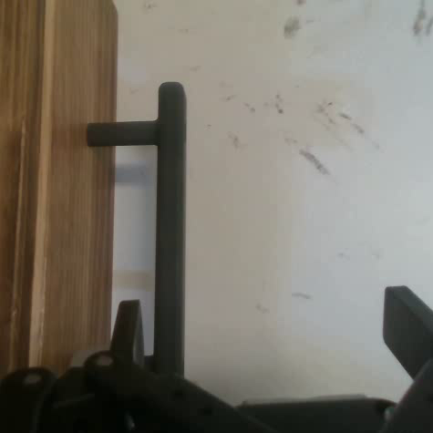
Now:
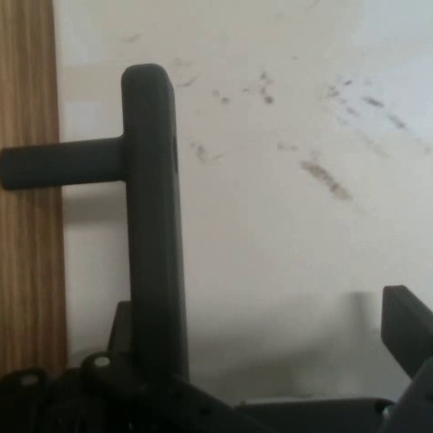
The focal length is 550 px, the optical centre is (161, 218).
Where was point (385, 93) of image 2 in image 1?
[353, 111]
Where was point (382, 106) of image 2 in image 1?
[350, 119]
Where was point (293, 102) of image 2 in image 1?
[296, 113]
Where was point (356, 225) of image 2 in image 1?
[331, 191]
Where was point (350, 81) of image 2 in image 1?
[331, 102]
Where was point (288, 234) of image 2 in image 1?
[288, 195]
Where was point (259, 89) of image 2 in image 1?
[274, 104]
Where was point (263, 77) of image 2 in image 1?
[278, 96]
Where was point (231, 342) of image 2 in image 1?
[247, 261]
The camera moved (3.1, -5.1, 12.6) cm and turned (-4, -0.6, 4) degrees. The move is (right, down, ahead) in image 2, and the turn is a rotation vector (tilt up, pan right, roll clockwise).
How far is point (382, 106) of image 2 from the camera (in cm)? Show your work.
Match in image 1: (350, 119)
Lens distortion: small
With the camera's turn undone = (350, 119) rotated by (4, 0.6, -4) degrees = (351, 65)
Parallax in y = 65 - 106 = -41 px
Pixels from centre = 65 - 218 = -153 px
Depth = (focal length * move down - pixels from centre * move ahead) / parallax = (550 * (-5.1) - (-153) * 12.6) / (-41) = (-2805 - (-1927.8)) / (-41) = -877.2 / (-41) = 21.4 cm
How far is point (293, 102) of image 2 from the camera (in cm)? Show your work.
Match in image 1: (296, 113)
Lens distortion: small
With the camera's turn undone = (296, 113) rotated by (4, 0.6, -4) degrees = (295, 63)
Parallax in y = 63 - 102 = -39 px
Pixels from centre = 63 - 218 = -155 px
Depth = (focal length * move down - pixels from centre * move ahead) / parallax = (550 * (-5.1) - (-155) * 12.6) / (-39) = (-2805 - (-1953)) / (-39) = -852 / (-39) = 21.8 cm
